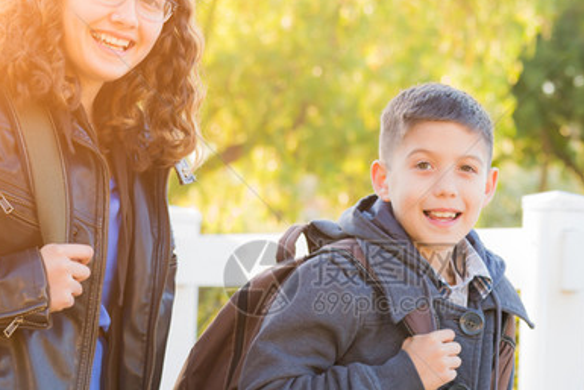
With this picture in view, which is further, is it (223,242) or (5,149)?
(223,242)

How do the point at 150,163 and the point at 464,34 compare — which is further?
the point at 464,34

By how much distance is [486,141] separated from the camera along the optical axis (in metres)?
1.96

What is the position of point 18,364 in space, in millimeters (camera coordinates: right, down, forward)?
(-426, 266, 1638)

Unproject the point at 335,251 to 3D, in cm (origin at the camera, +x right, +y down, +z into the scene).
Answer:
(8, 10, 185)

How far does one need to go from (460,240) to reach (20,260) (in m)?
0.79

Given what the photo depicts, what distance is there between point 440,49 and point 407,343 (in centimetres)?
1356

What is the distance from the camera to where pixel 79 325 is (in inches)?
67.2

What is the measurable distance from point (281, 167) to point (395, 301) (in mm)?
12432

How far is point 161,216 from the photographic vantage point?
1923 mm

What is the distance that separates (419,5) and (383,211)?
525 inches

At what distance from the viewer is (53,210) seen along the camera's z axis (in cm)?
170

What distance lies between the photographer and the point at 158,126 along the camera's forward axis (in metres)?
1.99

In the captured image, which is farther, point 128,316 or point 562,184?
point 562,184

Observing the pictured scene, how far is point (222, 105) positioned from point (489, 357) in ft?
38.8

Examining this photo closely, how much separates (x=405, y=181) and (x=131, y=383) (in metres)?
0.61

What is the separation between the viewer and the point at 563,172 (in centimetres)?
3832

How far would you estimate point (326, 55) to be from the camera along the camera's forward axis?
44.9 ft

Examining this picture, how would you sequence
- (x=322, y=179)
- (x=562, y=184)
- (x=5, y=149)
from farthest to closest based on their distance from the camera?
(x=562, y=184) > (x=322, y=179) > (x=5, y=149)

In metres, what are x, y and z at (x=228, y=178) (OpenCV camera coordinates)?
(-0.86, -0.22, 14.40)

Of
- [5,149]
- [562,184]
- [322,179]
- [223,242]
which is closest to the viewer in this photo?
[5,149]

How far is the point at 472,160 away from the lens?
1903mm

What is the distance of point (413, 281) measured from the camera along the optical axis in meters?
1.86
